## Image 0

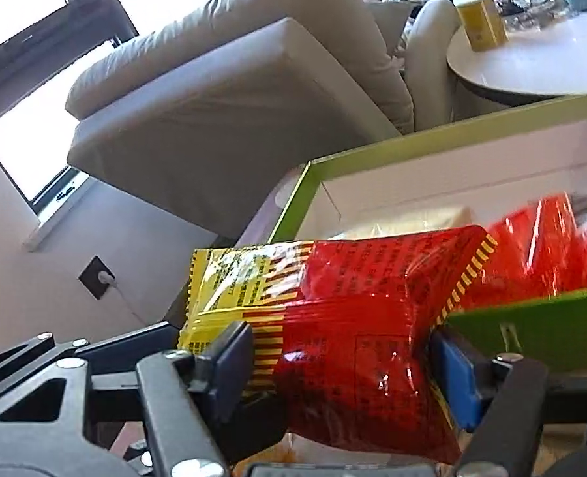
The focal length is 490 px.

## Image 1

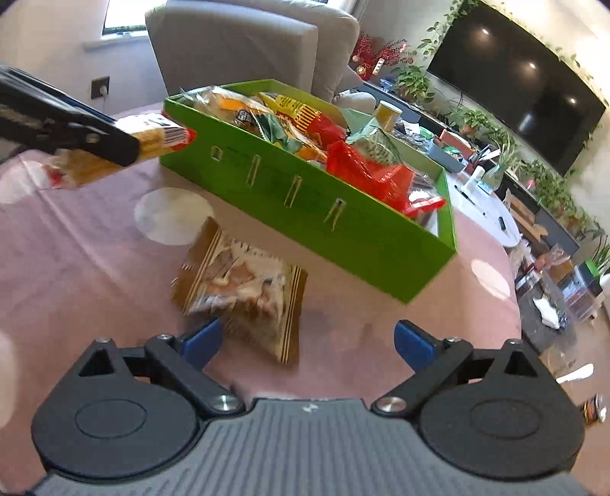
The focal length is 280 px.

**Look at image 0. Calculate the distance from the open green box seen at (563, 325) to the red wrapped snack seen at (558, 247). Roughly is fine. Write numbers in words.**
Four centimetres.

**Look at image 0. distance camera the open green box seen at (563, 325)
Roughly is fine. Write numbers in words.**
Twenty-one centimetres.

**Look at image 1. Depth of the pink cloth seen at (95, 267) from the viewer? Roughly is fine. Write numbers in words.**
Fifteen centimetres.

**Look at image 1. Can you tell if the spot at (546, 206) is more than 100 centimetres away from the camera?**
Yep.

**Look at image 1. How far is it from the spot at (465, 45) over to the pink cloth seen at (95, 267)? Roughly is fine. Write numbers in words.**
Two hundred sixty-three centimetres.

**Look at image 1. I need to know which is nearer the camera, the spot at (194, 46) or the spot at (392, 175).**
The spot at (392, 175).

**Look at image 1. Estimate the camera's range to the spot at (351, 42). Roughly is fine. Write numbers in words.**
Fifty-two centimetres.

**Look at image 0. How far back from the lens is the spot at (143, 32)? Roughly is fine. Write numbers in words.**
One hundred fifty-two centimetres.

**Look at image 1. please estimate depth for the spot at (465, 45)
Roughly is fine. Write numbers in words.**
One hundred fifty-six centimetres.

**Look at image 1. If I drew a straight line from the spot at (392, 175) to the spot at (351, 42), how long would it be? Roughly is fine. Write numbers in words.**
Fifty-two centimetres.

